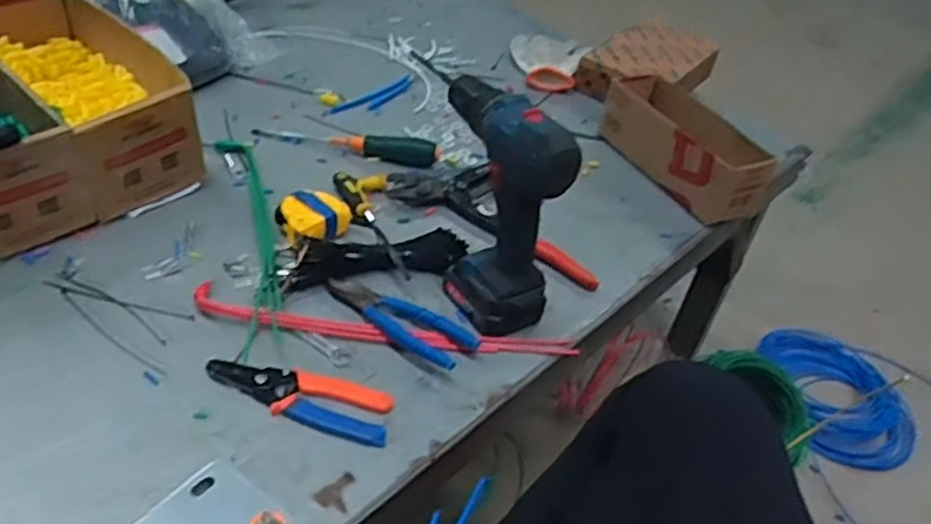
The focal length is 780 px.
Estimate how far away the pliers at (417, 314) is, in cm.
74.0
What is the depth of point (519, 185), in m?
0.71
